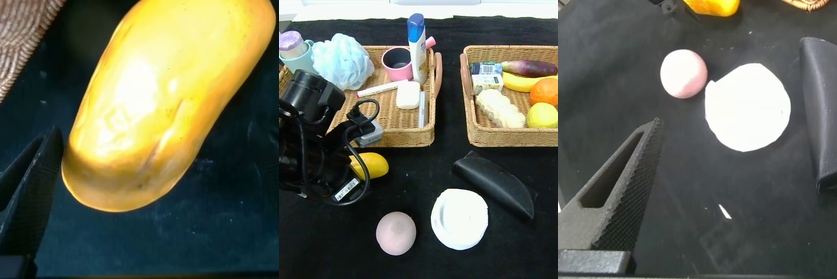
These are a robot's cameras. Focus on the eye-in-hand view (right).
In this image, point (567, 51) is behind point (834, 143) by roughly 37.3 cm.
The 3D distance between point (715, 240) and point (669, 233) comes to 6.1 cm.
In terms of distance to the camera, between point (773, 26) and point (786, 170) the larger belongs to point (773, 26).
